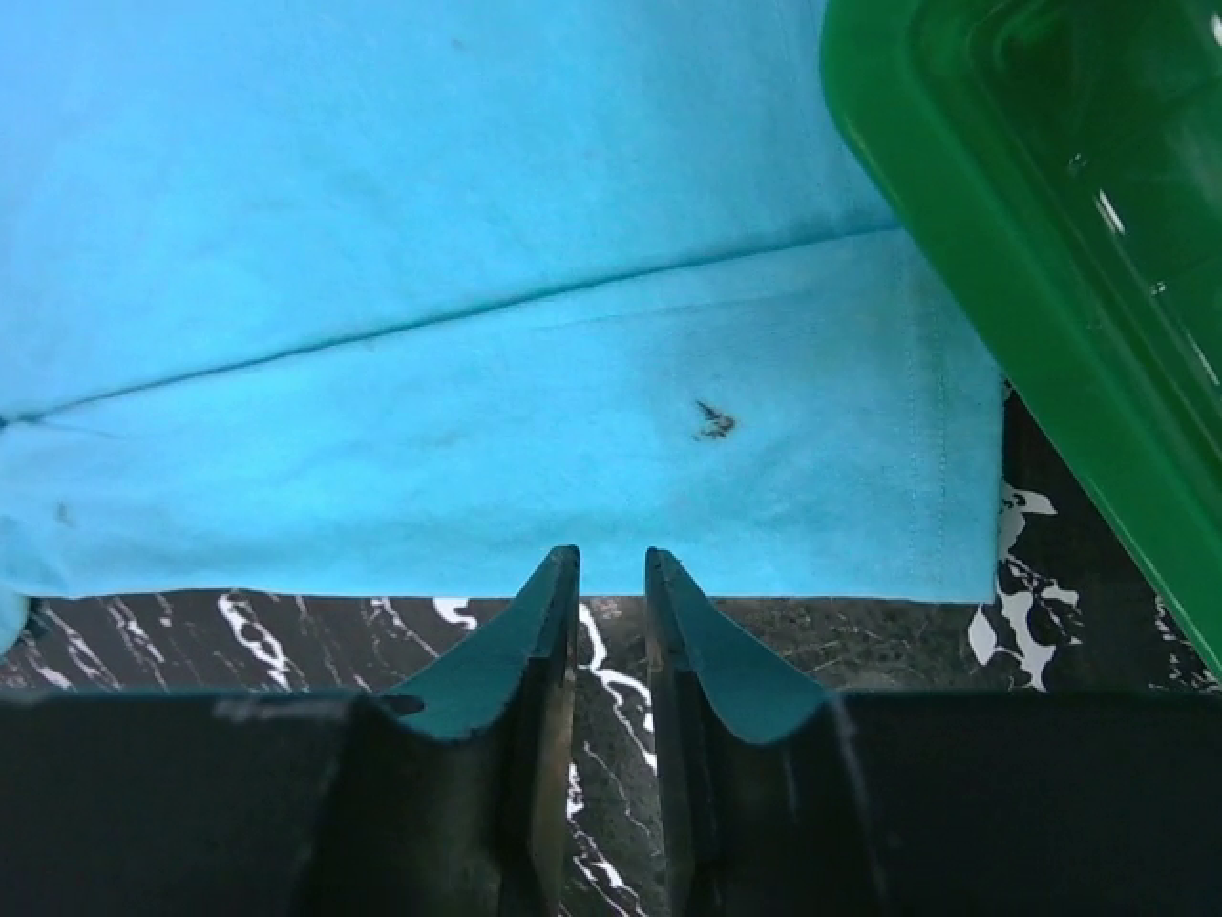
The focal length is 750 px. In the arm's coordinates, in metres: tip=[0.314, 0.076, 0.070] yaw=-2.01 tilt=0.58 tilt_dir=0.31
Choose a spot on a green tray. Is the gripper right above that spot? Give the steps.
Green tray: at (1041, 138)
Going straight down, the gripper lands at: (707, 443)
Gap right in the image: about 0.065 m
Gap up in the image: about 0.077 m
Image right, in the arm's axes = (cos(yaw), sin(yaw)) = (cos(-2.01), sin(-2.01)) = (-0.425, -0.905)
Image up, in the arm's axes = (-sin(yaw), cos(yaw)) = (0.905, -0.425)
Move = gap right * image right + gap up * image up = 0.065 * (-0.425, -0.905) + 0.077 * (0.905, -0.425) = (0.042, -0.092) m
Goal = tip + move = (0.314, 0.076) + (0.042, -0.092) = (0.356, -0.016) m
Distance to move = sqrt(0.042^2 + (-0.092)^2) = 0.101 m
Lined up (within 0.02 m)? 0.101 >= 0.02, so no
